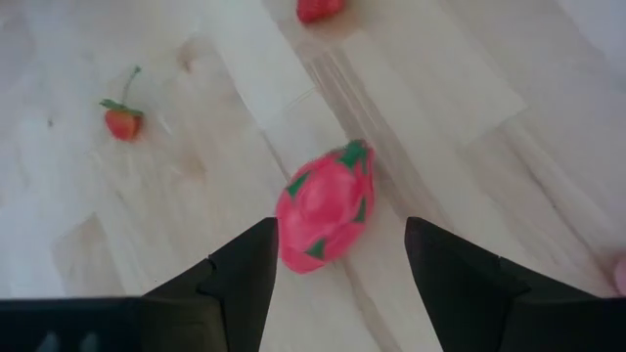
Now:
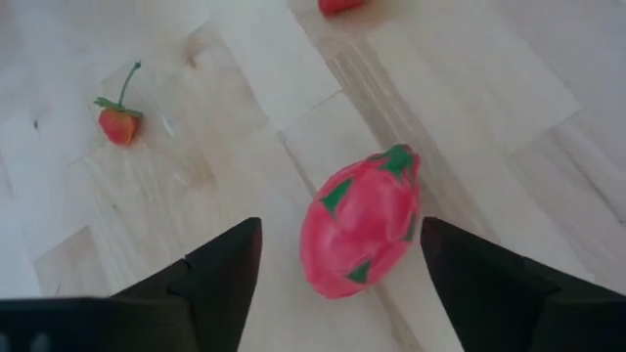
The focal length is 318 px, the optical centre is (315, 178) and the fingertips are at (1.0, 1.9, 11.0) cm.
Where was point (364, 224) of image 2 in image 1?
[321, 208]
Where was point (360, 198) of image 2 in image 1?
[320, 186]
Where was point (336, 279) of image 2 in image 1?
[301, 256]
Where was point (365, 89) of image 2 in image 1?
[337, 89]
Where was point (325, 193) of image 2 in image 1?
[291, 182]
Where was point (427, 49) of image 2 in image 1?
[393, 53]
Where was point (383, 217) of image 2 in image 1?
[338, 202]
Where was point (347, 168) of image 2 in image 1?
[313, 160]
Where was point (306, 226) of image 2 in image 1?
[278, 210]
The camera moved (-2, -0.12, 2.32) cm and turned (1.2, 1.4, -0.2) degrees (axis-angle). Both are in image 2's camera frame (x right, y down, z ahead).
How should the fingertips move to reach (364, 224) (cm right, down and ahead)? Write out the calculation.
Same point in image 1: (321, 208)
Lens distortion: small
Corrected for the turn = (321, 208) rotated by (-1.2, -1.4, 0.2) degrees = (313, 215)
Disparity in x = 313 - 364 = -51 px
Pixels from centre = 313 - 315 = -2 px
Depth = (focal length * move right - pixels from centre * move ahead) / disparity = (318 * (-2) - (-2) * 2.32) / (-51) = (-636 - (-4.64)) / (-51) = -631.36 / (-51) = 12.4 cm
Right of the camera = (x - centre x) * depth / focal length = (364 - 315) * 12.4 / 318 = 1.9 cm
Down from the camera = (y - centre y) * depth / focal length = (224 - 178) * 12.4 / 318 = 1.8 cm
From the fingertips = (right, down, depth) - fingertips = (1.9, 1.8, 12.4) - (1.0, 1.9, 11.0) = (0.9, -0.1, 1.4) cm
Between the fingers? maybe
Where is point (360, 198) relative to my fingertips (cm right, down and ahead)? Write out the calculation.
Same point in image 1: (320, 186)
Lens distortion: small
Corrected for the turn = (320, 186) rotated by (-1.2, -1.4, 0.2) degrees = (312, 193)
Disparity in x = 312 - 360 = -48 px
Pixels from centre = 312 - 315 = -3 px
Depth = (focal length * move right - pixels from centre * move ahead) / disparity = (318 * (-2) - (-3) * 2.32) / (-48) = (-636 - (-6.96)) / (-48) = -629.04 / (-48) = 13.1 cm
Right of the camera = (x - centre x) * depth / focal length = (360 - 315) * 13.1 / 318 = 1.9 cm
Down from the camera = (y - centre y) * depth / focal length = (198 - 178) * 13.1 / 318 = 0.8 cm
From the fingertips = (right, down, depth) - fingertips = (1.9, 0.8, 13.1) - (1.0, 1.9, 11.0) = (0.9, -1.1, 2.1) cm
Between the fingers? no
